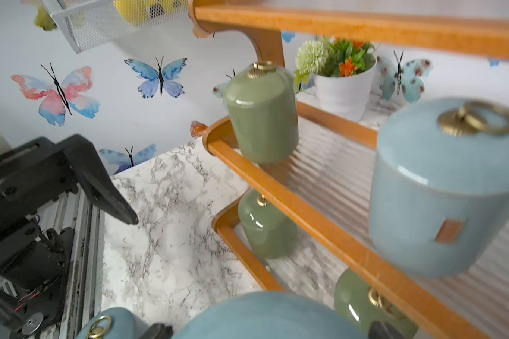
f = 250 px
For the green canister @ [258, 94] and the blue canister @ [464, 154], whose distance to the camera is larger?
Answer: green canister
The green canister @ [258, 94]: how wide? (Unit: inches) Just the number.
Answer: 3
